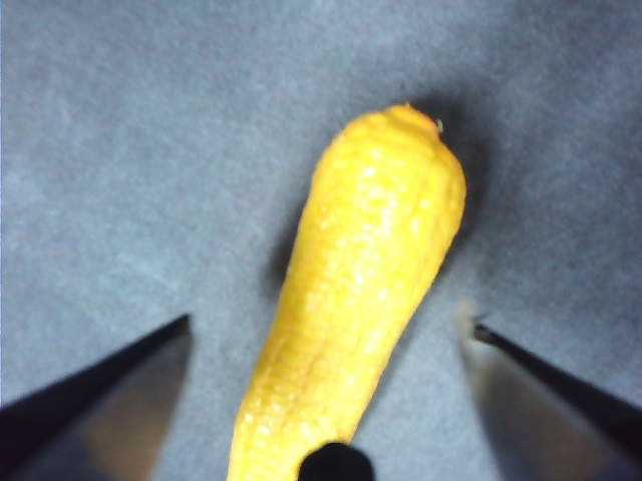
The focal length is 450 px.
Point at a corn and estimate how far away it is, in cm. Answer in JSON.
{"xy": [351, 302], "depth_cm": 11.2}
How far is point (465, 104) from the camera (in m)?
0.132
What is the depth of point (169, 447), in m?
0.165
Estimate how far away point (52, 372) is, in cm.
16.7
